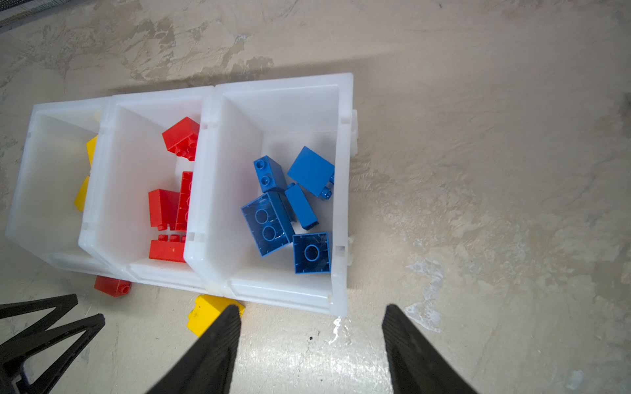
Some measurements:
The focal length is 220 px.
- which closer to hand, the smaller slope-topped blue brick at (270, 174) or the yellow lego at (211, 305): The smaller slope-topped blue brick
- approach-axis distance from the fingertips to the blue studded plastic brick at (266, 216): 11.5cm
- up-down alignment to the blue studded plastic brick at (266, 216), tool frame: Down by 2.2cm
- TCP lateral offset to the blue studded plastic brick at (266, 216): Left by 4.4cm
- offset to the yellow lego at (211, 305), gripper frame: Left by 10.2cm, down by 10.4cm, forward by 8.9cm
